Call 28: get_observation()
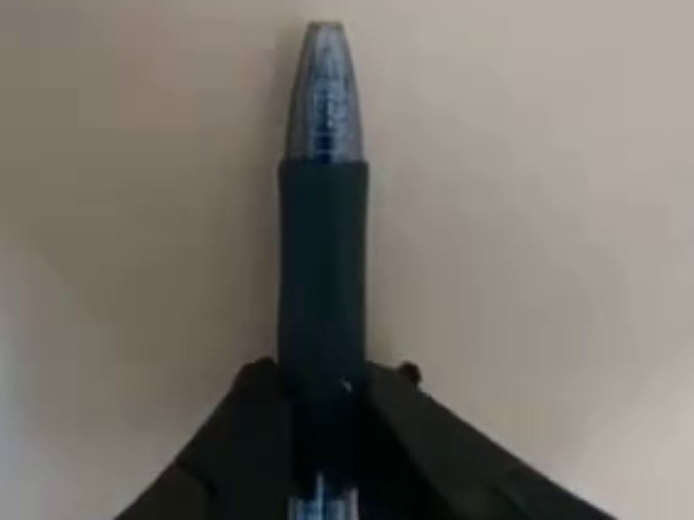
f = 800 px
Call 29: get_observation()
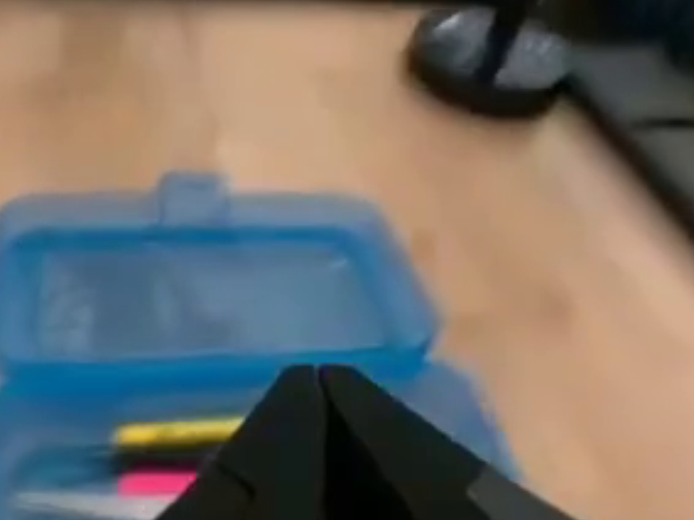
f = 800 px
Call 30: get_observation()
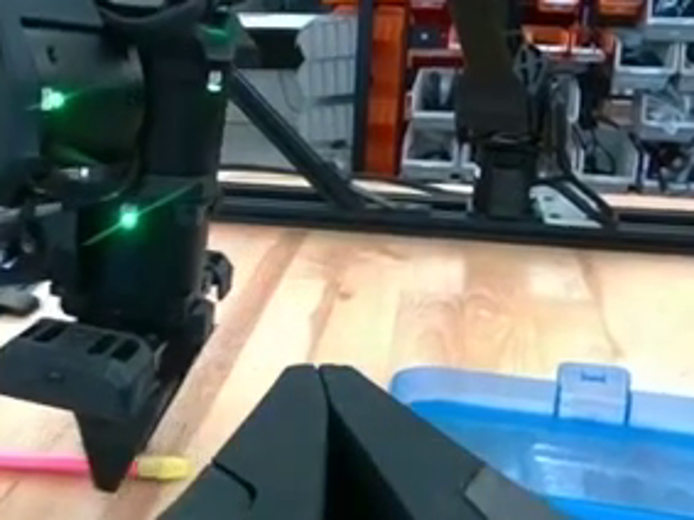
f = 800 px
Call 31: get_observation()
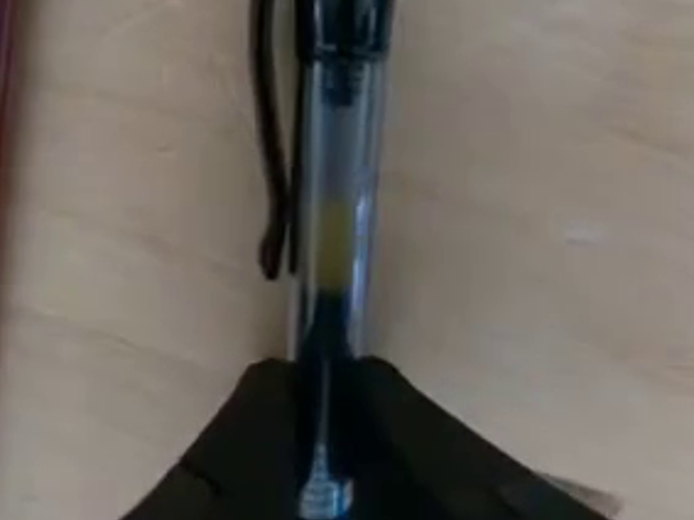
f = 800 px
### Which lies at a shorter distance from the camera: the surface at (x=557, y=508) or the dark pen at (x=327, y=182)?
surface at (x=557, y=508)

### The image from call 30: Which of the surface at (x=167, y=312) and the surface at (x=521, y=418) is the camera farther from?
surface at (x=521, y=418)

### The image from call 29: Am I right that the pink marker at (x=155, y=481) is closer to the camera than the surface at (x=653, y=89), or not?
yes

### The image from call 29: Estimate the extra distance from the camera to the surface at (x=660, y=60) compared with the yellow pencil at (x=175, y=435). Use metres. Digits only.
2.253

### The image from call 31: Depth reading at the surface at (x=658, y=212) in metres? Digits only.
0.106

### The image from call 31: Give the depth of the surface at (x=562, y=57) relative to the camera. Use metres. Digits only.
0.098

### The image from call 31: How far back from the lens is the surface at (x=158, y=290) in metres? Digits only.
0.108

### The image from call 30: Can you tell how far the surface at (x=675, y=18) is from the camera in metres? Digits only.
2.052

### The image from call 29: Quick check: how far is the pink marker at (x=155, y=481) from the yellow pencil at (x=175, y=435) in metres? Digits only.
0.022

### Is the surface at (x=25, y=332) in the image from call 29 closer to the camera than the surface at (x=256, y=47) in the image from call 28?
no

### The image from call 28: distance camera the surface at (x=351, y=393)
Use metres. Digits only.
0.098

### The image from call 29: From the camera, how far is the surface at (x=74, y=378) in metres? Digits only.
0.331

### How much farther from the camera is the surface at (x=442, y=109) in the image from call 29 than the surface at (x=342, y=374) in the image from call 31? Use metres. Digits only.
0.490

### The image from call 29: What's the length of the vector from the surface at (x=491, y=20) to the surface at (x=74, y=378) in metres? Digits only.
0.456

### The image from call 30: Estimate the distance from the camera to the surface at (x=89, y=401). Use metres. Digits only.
0.270

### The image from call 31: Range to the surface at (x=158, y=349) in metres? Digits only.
0.111

